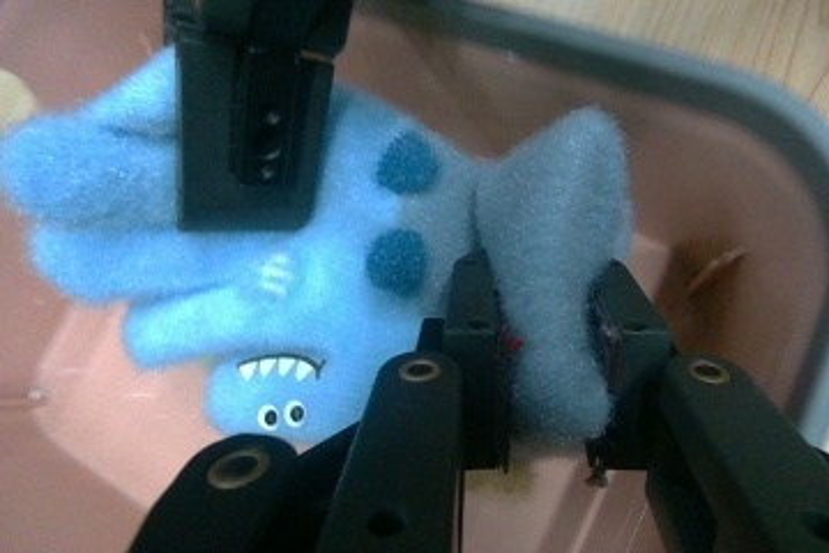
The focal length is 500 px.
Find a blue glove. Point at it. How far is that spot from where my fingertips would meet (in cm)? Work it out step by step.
Where the fingertips would meet: at (530, 310), depth ≈ 11.4 cm
Blue glove: at (295, 305), depth ≈ 10.8 cm
Forward = object depth − fingertip depth = 10.8 − 11.4 = -0.6 cm
Right of the fingertips ≈ -5.1 cm
Down from the fingertips ≈ -0.1 cm
Straight-line distance = √(forward² + right² + down²) = √((-0.6)² + (-5.1)² + (-0.1)²) = 5.1 cm
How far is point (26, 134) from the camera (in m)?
0.082
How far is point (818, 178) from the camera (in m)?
0.093
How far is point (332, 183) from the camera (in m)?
0.106
